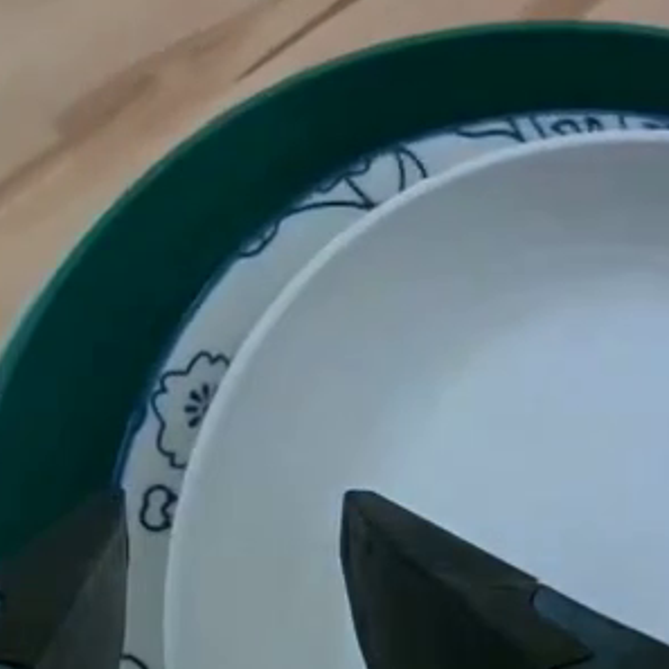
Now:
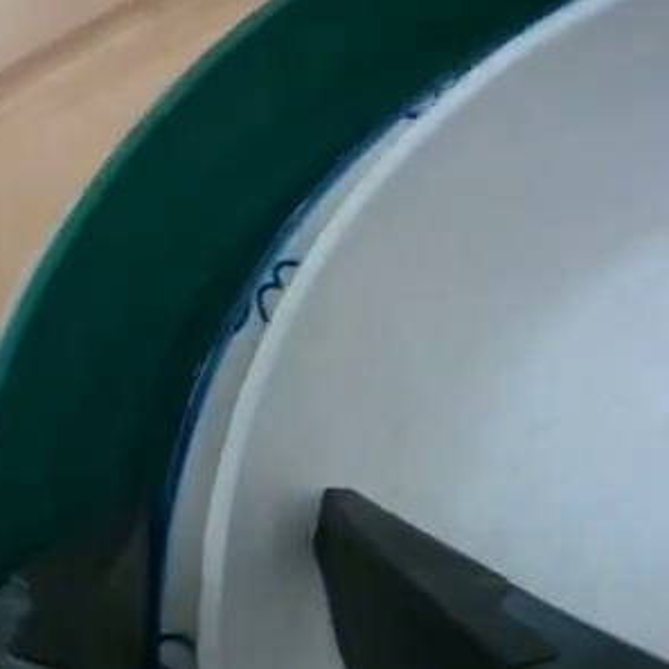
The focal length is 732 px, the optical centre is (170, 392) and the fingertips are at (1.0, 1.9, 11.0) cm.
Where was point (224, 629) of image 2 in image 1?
[184, 635]
